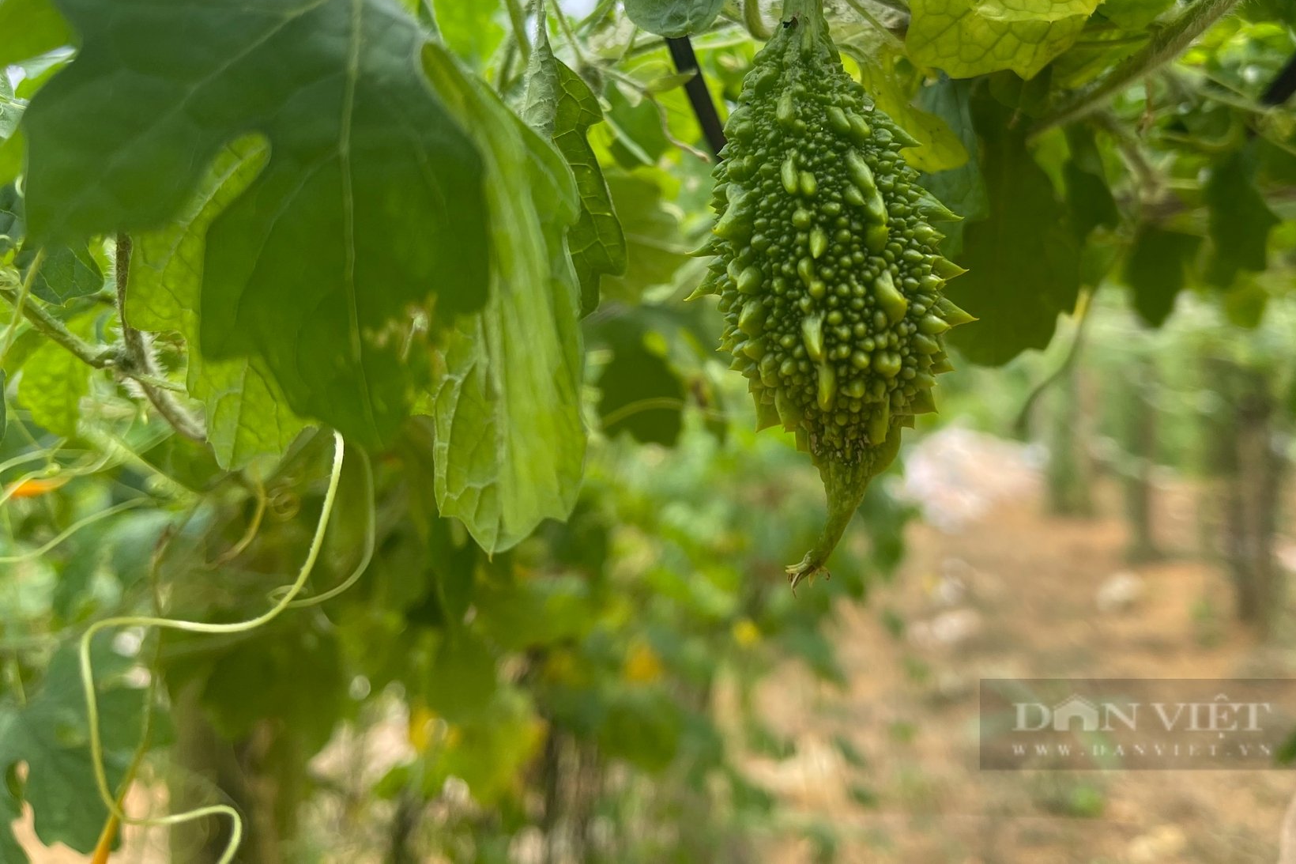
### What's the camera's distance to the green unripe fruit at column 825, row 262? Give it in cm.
23.2 cm

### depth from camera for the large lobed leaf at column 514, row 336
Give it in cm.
21.8 cm

